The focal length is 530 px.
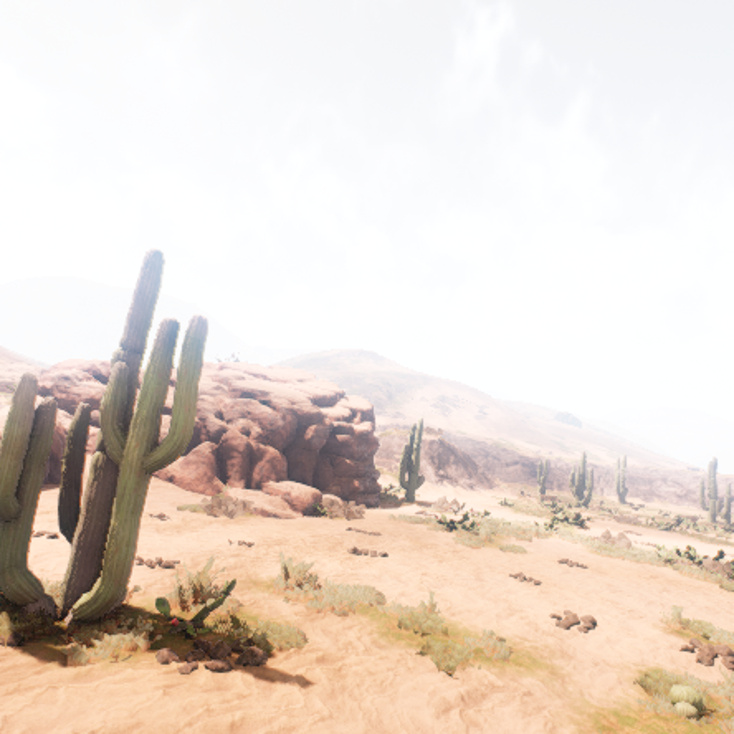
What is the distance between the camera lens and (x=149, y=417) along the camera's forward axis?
5.46 meters

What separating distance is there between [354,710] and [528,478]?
57005mm

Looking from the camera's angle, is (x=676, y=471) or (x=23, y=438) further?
(x=676, y=471)

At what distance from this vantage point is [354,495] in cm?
1802

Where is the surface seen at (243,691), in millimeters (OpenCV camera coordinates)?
(-954, 2574, 4331)

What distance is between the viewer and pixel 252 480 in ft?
52.7

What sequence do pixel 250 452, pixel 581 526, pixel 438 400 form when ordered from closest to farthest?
pixel 250 452
pixel 581 526
pixel 438 400

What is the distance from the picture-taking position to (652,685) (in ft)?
17.0

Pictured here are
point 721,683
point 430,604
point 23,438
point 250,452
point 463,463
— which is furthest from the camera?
point 463,463

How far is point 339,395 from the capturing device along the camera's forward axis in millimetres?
22559

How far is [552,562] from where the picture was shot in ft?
38.0

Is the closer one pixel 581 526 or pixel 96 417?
pixel 96 417

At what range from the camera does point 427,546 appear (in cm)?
1182

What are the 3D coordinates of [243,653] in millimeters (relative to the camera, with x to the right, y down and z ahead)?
(-1076, 2563, 4873)

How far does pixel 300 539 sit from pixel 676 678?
6995 mm

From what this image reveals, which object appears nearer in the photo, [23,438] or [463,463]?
[23,438]

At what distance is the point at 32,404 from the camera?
5195 mm

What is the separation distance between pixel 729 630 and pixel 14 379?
148 feet

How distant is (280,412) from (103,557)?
11.7 metres

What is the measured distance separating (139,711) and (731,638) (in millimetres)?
7628

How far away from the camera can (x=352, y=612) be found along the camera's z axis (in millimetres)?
6658

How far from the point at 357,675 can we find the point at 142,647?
6.32 ft

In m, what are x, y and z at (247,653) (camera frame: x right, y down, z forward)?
(-1.05, 2.56, 4.87)
